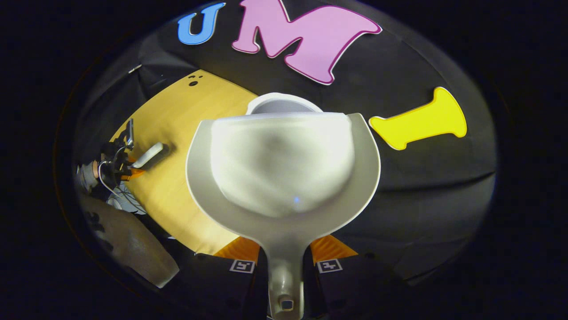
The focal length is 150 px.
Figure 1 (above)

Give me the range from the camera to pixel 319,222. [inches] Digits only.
5.0
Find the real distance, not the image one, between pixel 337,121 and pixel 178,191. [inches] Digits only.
21.4
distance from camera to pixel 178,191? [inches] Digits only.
15.9
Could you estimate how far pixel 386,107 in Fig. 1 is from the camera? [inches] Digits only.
10.7
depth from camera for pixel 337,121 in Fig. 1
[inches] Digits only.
6.6
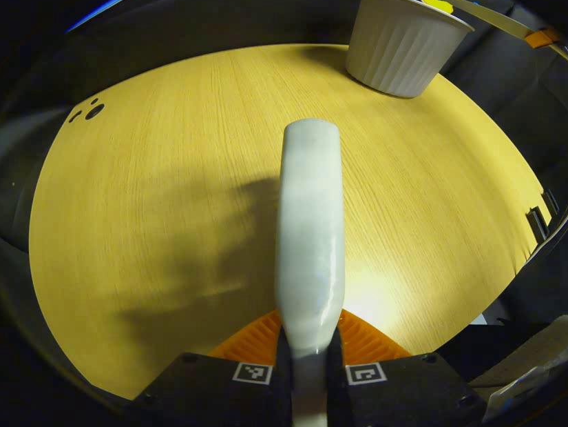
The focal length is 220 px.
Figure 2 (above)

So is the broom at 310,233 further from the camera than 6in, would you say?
No.
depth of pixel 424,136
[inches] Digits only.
11.3
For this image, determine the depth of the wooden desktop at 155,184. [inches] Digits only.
9.2
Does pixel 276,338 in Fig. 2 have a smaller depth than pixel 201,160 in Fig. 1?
Yes.
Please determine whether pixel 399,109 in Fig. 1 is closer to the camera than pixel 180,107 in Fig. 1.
Yes.
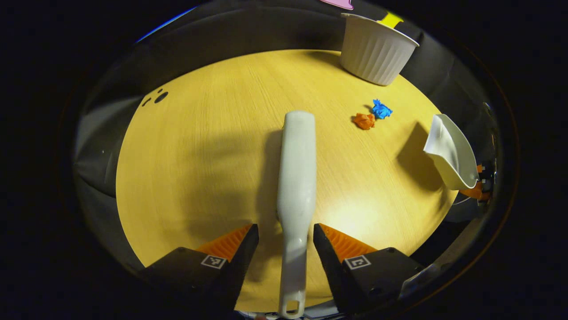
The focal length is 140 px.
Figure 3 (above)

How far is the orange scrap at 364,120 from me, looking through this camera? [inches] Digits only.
7.7
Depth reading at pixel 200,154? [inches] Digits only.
7.2
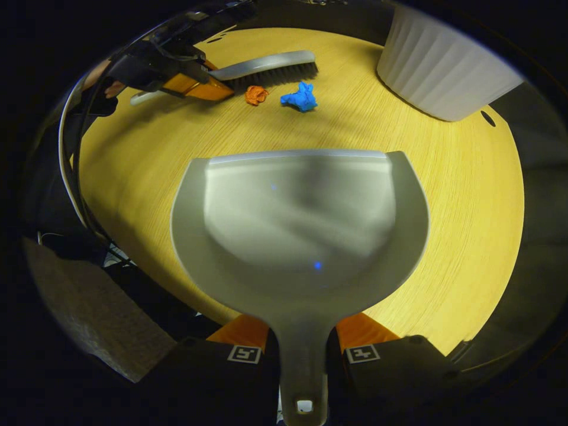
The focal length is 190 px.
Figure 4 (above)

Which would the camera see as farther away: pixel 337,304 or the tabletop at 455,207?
tabletop at 455,207
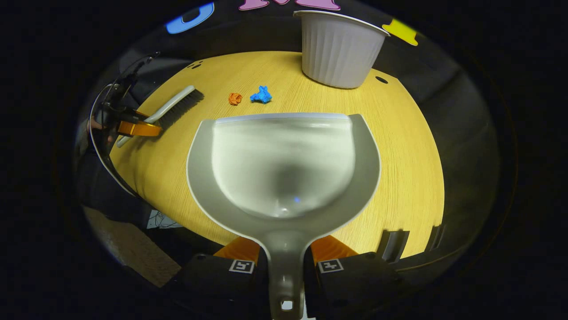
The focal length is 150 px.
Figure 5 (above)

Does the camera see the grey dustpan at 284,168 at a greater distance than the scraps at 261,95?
No.
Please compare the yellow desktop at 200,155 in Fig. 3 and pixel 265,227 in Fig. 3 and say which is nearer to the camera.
pixel 265,227 in Fig. 3
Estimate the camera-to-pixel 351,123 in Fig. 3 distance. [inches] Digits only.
8.2
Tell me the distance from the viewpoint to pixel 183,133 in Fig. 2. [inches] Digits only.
10.4
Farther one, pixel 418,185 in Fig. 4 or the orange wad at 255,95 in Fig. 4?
orange wad at 255,95 in Fig. 4
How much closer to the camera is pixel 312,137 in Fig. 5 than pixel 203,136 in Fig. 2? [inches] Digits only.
3.6
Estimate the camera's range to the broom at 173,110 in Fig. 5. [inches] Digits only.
10.2
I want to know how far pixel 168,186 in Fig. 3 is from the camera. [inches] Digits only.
6.4
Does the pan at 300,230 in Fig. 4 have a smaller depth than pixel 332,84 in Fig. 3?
Yes.
